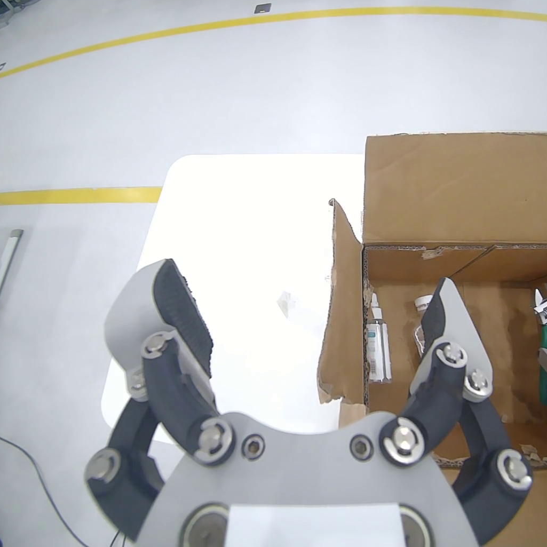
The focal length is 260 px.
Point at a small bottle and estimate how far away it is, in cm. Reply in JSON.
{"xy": [377, 332], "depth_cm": 39.9}
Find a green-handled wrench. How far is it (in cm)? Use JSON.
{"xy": [546, 309], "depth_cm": 30.6}
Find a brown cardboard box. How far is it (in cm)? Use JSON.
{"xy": [503, 215], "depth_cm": 28.1}
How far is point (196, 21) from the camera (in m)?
1.779
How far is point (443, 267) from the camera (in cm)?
37.7
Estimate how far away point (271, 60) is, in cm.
154.9
